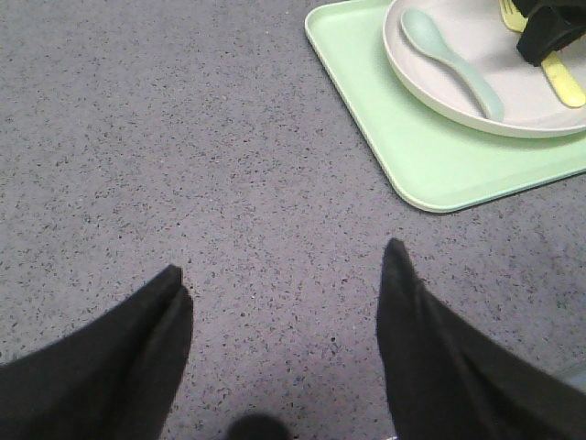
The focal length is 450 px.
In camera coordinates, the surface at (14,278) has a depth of 30.2 centimeters.
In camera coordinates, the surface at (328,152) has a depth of 37.1 centimeters.
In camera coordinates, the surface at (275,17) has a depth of 47.5 centimeters.
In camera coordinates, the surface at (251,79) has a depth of 42.0 centimeters.
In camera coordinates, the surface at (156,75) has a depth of 41.9 centimeters.
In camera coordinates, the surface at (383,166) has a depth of 35.0 centimeters.
